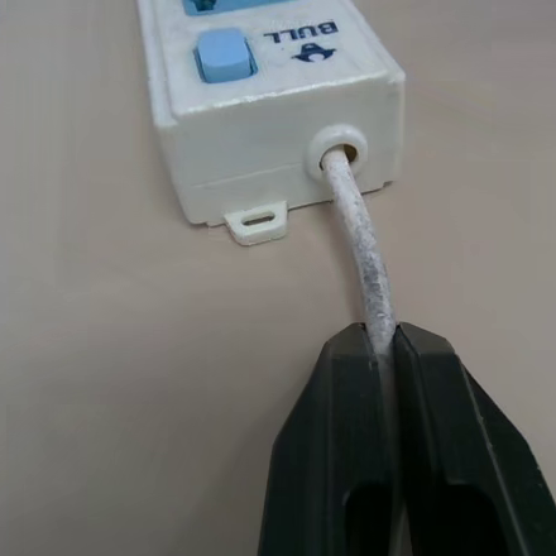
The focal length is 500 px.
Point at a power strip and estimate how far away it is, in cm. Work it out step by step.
Pixel: (273, 119)
Edge pixels: (153, 115), (405, 84)
Span in the image = √((405 - 153)² + (115 - 84)²) = 254 px
Real span ≈ 5.7 cm
Depth = focal length × real span / span in the image = 500 × 5.7 / 254 = 11.2 cm
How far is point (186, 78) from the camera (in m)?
0.113
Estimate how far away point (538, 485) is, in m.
0.062
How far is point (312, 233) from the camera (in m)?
0.126
